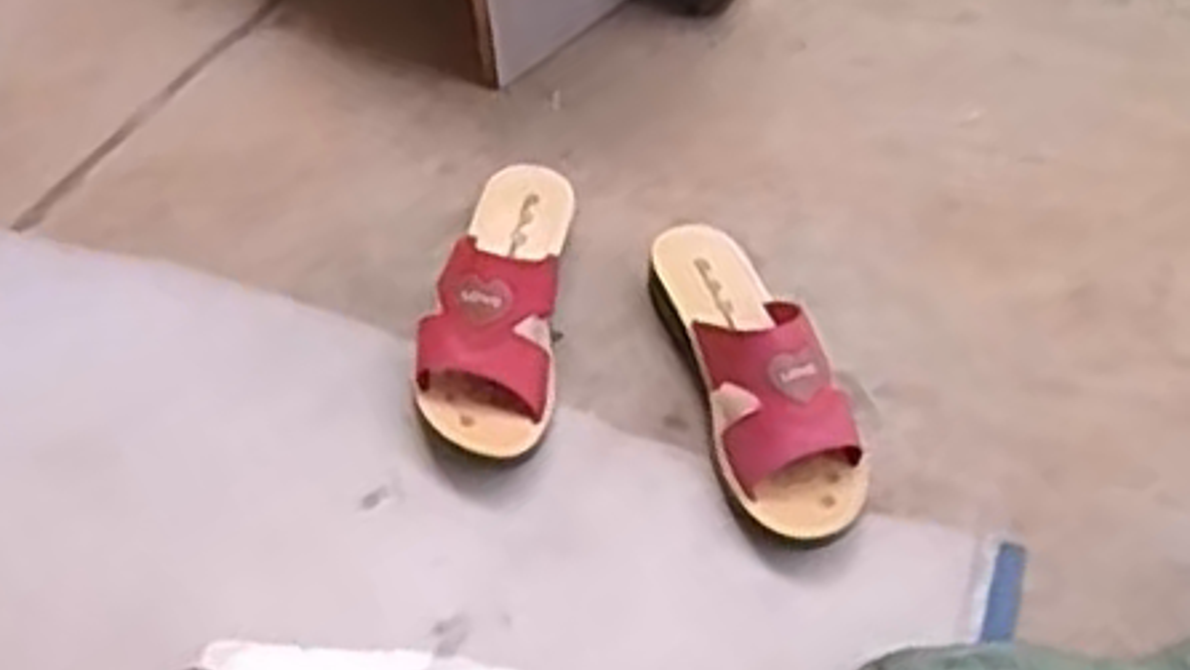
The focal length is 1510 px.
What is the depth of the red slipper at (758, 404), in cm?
92.8
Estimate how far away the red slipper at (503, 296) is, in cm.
97.2
